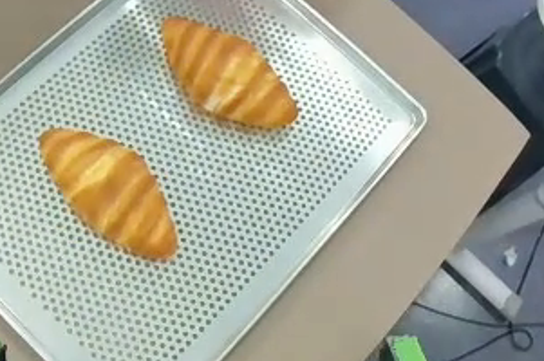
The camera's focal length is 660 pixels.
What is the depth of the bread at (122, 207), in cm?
54.6
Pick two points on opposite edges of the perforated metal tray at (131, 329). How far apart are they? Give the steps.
Real span ≈ 30.8 cm
Edges: (40, 50), (286, 285)
Span in the image = sqrt((286 - 40)^2 + (285 - 50)^2) = 340 px
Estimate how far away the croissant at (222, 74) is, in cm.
59.1
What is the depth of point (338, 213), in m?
0.579
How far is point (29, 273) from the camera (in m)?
0.534
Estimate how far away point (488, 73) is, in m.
1.230
